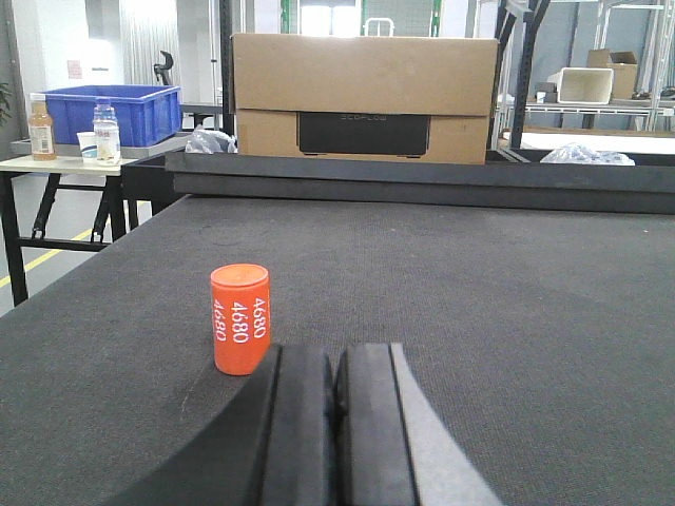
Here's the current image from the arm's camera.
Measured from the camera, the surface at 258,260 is 669 mm away.
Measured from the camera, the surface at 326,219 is 846 mm away.
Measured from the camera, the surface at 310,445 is 78 mm away.
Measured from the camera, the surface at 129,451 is 338 mm away.
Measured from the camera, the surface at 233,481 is 70 mm away.
